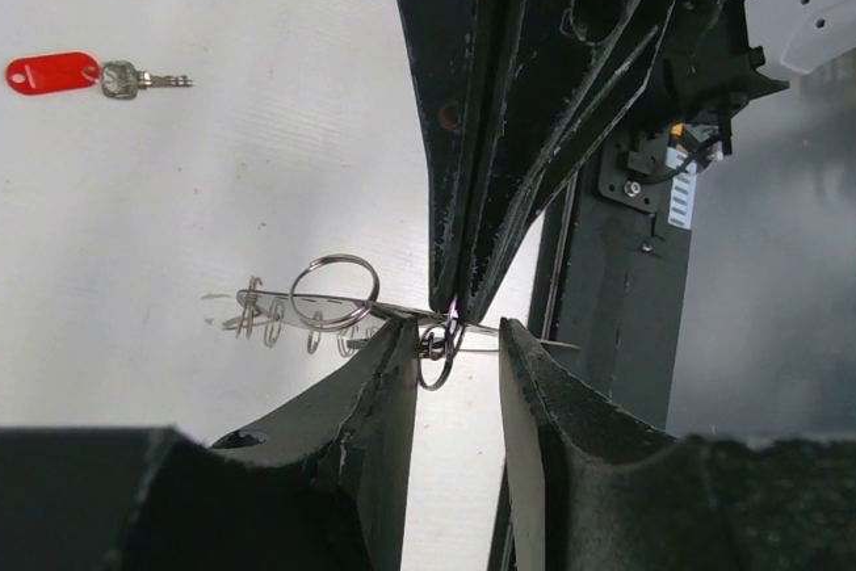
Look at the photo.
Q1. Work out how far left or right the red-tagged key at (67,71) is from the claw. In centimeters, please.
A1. 24 centimeters to the left

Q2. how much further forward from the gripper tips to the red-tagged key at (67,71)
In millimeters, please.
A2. ~230 millimeters

